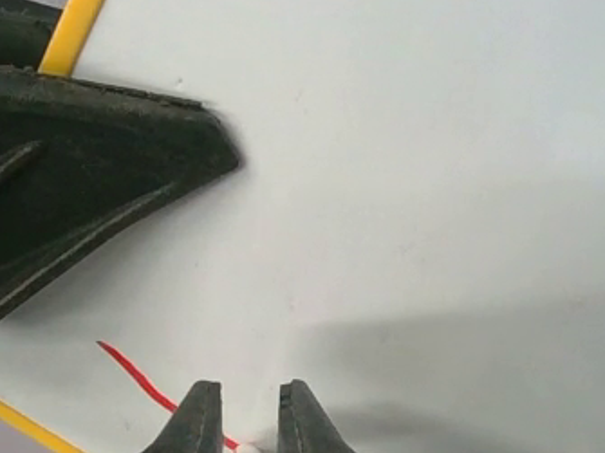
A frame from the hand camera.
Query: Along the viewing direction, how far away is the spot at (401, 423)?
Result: 181 millimetres
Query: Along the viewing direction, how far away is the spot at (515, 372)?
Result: 168 millimetres
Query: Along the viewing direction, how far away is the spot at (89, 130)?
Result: 145 millimetres
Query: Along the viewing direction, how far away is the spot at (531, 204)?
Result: 149 millimetres
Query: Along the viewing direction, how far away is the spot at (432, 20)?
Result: 135 millimetres
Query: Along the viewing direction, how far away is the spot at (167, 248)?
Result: 169 millimetres
